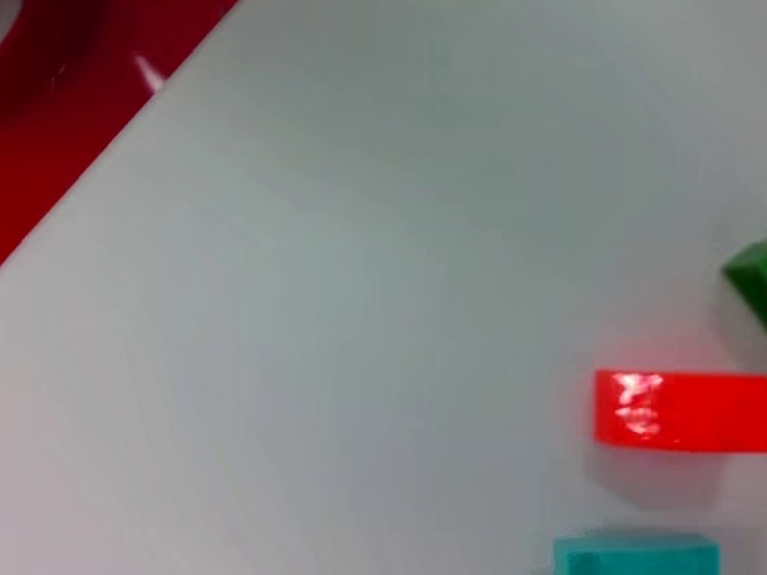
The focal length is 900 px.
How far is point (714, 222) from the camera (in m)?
0.20
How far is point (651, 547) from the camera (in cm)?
18.5
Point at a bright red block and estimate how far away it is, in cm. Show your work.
Position in the image: (645, 410)
Opposite edges: (683, 449), (685, 372)
Span in the image = √((685 - 683)² + (449 - 372)²) = 77 px
Actual span ≈ 1.5 cm
Depth = focal length · actual span / span in the image = 900 · 1.5 / 77 = 17.5 cm
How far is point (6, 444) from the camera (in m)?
0.18
